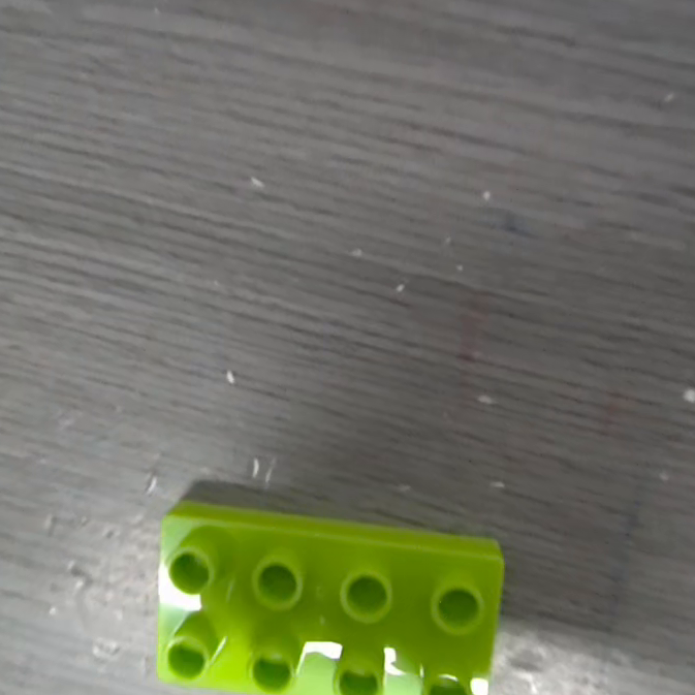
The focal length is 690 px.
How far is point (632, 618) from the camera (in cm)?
12.9
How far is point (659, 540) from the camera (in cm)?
12.6
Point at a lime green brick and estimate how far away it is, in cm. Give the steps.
Pixel: (330, 612)
Opposite edges: (160, 593), (495, 635)
Size in pixels = sqrt((495 - 160)^2 + (635 - 593)^2) = 338 px
Real size ≈ 5.9 cm
Distance from the camera = focal length * real size / size in pixels = 690 * 5.9 / 338 = 12.0 cm
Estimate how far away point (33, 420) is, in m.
0.137
